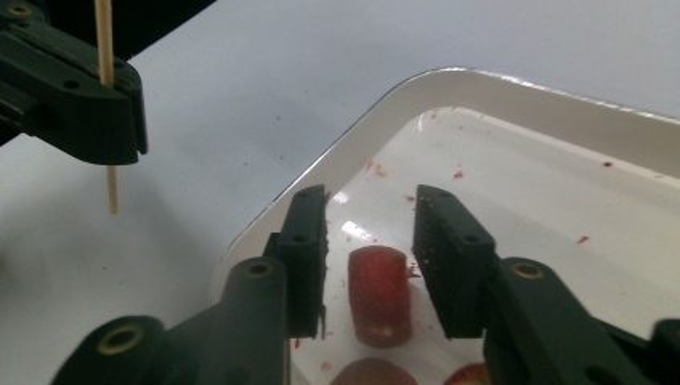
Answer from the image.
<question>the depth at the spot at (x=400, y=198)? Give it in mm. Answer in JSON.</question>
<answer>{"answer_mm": 147}</answer>
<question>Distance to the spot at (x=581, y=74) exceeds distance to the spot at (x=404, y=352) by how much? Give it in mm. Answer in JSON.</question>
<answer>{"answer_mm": 45}</answer>
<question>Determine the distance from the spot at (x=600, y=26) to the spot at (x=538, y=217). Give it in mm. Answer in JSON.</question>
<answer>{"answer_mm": 116}</answer>
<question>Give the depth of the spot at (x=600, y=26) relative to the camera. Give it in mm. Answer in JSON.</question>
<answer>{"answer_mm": 168}</answer>
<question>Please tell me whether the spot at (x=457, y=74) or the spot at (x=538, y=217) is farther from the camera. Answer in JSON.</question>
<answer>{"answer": "spot at (x=457, y=74)"}</answer>
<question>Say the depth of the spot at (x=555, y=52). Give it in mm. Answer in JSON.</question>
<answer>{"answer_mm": 169}</answer>
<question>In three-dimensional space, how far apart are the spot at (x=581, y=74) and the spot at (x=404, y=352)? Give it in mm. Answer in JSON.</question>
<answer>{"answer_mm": 144}</answer>
